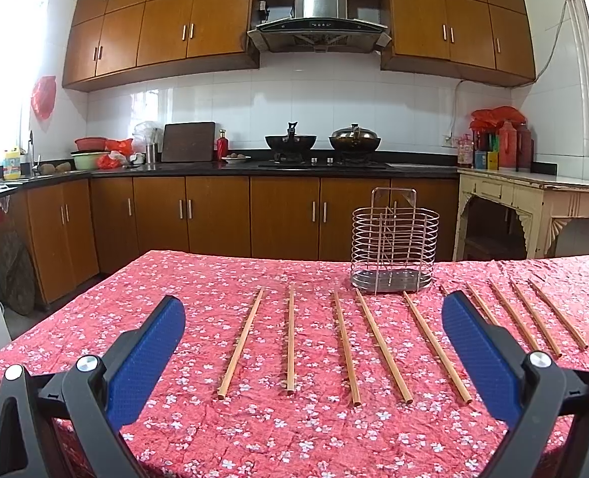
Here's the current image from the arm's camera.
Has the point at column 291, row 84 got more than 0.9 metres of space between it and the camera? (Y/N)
Y.
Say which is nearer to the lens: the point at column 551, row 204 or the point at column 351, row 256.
The point at column 551, row 204.
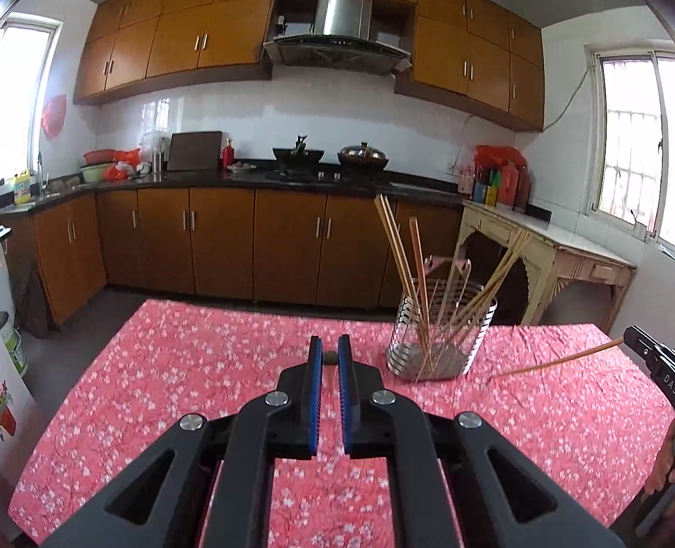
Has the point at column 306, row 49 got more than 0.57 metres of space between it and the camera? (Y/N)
Y.
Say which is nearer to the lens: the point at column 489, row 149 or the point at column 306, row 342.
The point at column 306, row 342.
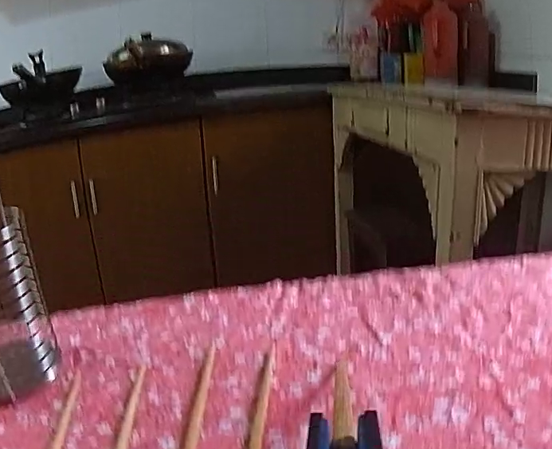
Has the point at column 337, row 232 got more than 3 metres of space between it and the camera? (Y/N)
N.
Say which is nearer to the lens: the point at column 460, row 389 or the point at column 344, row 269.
The point at column 460, row 389.
